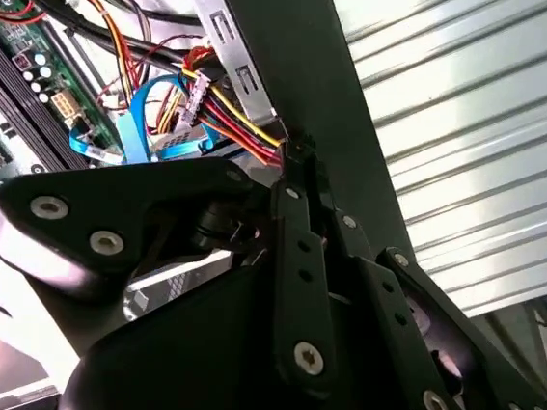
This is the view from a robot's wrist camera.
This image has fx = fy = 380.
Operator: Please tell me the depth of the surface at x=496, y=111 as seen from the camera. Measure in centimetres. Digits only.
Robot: 34.4
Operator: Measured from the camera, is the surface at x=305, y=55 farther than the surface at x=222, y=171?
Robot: yes
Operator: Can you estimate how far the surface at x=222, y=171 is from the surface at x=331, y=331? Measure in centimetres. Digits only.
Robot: 5.8
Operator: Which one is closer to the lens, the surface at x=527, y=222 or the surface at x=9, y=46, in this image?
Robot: surface at x=9, y=46
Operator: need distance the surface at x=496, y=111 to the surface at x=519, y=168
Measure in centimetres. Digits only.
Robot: 7.1
